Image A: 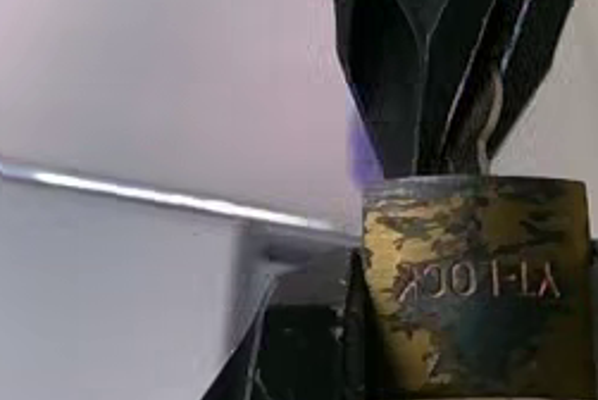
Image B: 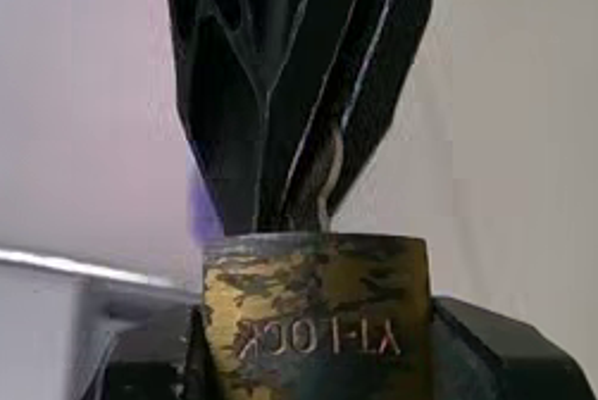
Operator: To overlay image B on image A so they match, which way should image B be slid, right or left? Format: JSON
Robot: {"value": "right"}
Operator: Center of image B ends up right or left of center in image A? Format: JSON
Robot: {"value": "right"}
